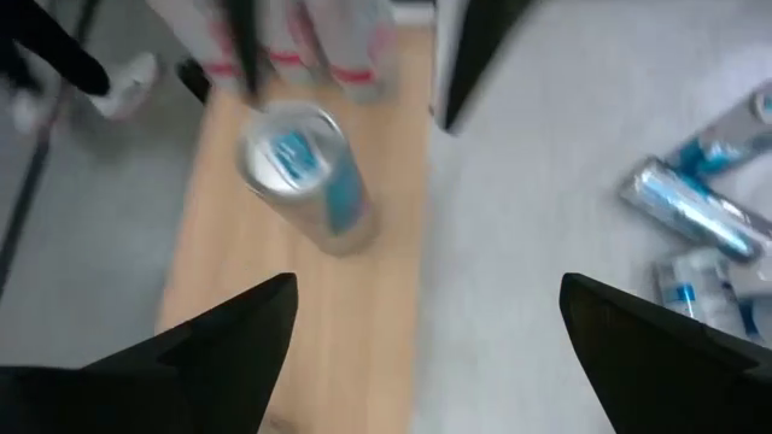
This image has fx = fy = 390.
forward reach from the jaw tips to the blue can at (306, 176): 8.2 cm
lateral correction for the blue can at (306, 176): Left
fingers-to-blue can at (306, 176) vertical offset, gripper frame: 1.2 cm up
